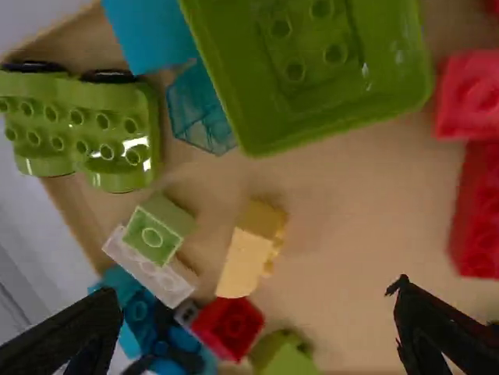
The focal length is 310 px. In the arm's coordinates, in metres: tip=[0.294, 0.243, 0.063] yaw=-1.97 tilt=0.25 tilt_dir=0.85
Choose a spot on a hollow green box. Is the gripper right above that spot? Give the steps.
Hollow green box: pixel (158, 226)
Spot straight below the gripper: (292, 198)
Offset right in the picture ≈ -0.074 m
Offset up in the picture ≈ -0.017 m
Picture right, in the arm's axes = (cos(yaw), sin(yaw)) = (cos(-1.97), sin(-1.97)) = (-0.389, -0.921)
Picture up, in the arm's axes = (-sin(yaw), cos(yaw)) = (0.921, -0.389)
Move = offset right * picture right + offset up * picture up = -0.074 * (-0.389, -0.921) + (-0.017) * (0.921, -0.389) = (0.013, 0.075) m
Goal = tip + move = (0.294, 0.243) + (0.013, 0.075) = (0.307, 0.318) m
Distance to move = sqrt(0.013^2 + 0.075^2) = 0.076 m
Lined up (within 0.02 m)? 0.076 >= 0.02, so no
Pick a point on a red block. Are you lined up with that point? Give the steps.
Red block: pixel (228, 326)
Spot straight below the gripper: (292, 198)
Offset right in the picture ≈ -0.036 m
Offset up in the picture ≈ -0.087 m
Picture right, in the arm's axes = (cos(yaw), sin(yaw)) = (cos(-1.97), sin(-1.97)) = (-0.389, -0.921)
Picture up, in the arm's axes = (-sin(yaw), cos(yaw)) = (0.921, -0.389)
Move = offset right * picture right + offset up * picture up = -0.036 * (-0.389, -0.921) + (-0.087) * (0.921, -0.389) = (-0.066, 0.067) m
Goal = tip + move = (0.294, 0.243) + (-0.066, 0.067) = (0.228, 0.310) m
Distance to move = sqrt((-0.066)^2 + 0.067^2) = 0.094 m
Lined up (within 0.02 m)? 0.094 >= 0.02, so no
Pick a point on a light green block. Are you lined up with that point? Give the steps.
Light green block: pixel (281, 353)
Spot straight below the gripper: (292, 198)
Offset right in the picture ≈ -0.001 m
Offset up in the picture ≈ -0.103 m
Picture right, in the arm's axes = (cos(yaw), sin(yaw)) = (cos(-1.97), sin(-1.97)) = (-0.389, -0.921)
Picture up, in the arm's axes = (-sin(yaw), cos(yaw)) = (0.921, -0.389)
Move = offset right * picture right + offset up * picture up = -0.001 * (-0.389, -0.921) + (-0.103) * (0.921, -0.389) = (-0.094, 0.041) m
Goal = tip + move = (0.294, 0.243) + (-0.094, 0.041) = (0.200, 0.284) m
Distance to move = sqrt((-0.094)^2 + 0.041^2) = 0.103 m
Lined up (within 0.02 m)? 0.103 >= 0.02, so no
